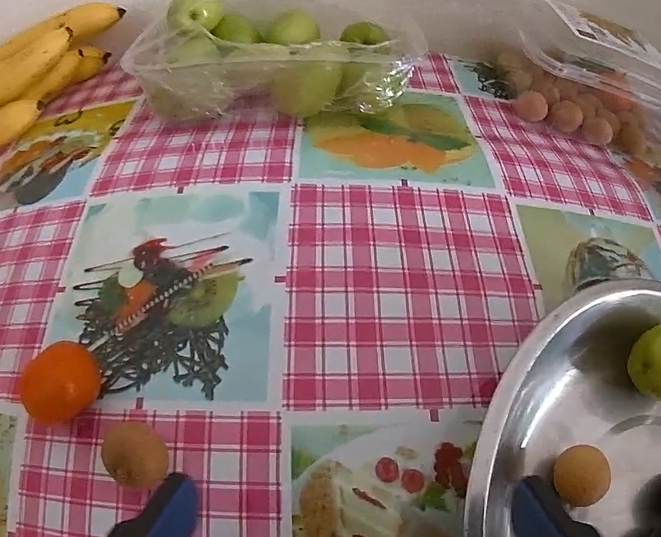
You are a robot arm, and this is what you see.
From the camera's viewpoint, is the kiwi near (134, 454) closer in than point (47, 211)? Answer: Yes.
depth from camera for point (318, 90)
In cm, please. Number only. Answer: 24.1
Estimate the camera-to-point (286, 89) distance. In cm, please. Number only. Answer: 24.2
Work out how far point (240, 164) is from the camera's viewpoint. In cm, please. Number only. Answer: 23.9
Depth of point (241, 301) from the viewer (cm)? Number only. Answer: 18.9
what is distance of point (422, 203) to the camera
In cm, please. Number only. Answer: 22.7
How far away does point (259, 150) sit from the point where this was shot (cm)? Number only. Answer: 24.7
